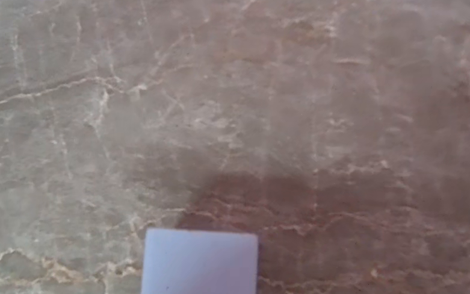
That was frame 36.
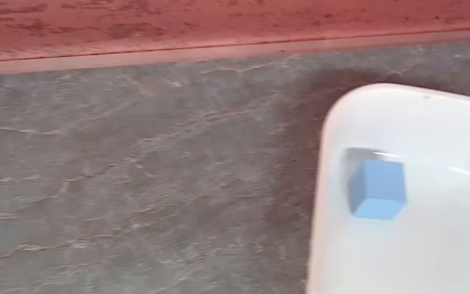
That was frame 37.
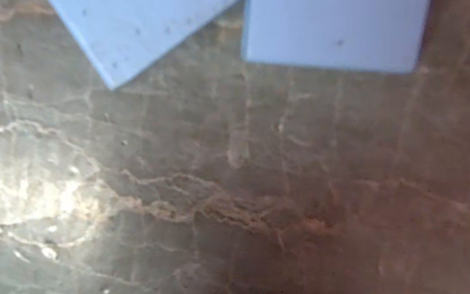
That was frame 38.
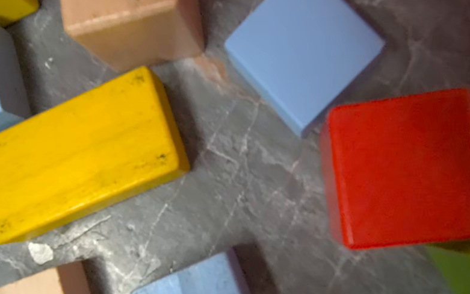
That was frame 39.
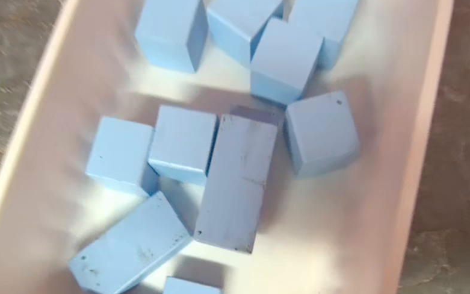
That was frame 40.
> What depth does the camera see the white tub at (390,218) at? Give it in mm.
Its depth is about 159mm.
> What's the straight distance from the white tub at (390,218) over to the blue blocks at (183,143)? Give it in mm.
Approximately 100mm.
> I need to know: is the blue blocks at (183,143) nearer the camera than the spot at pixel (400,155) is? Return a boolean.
False
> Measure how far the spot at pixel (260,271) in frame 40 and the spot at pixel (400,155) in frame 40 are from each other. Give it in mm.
Best guess: 90mm.
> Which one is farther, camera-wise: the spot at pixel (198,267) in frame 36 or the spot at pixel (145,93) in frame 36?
The spot at pixel (145,93) in frame 36.
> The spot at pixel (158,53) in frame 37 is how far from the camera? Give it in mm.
385mm.
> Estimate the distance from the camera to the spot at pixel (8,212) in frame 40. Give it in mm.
Estimated at 167mm.
